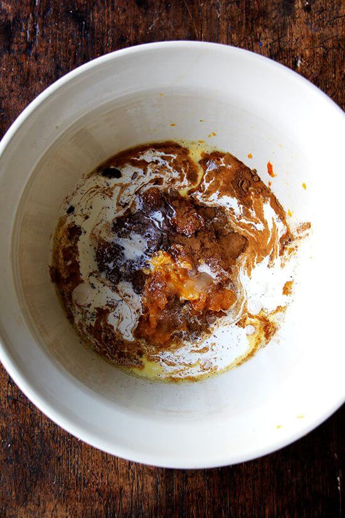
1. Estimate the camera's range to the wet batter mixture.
470 mm.
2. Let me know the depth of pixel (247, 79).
402 mm.
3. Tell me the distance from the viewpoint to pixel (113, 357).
456 mm.
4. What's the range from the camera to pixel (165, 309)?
469 mm.
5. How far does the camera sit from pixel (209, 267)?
477 mm.
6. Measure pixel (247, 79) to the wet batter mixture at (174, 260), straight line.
133 mm.
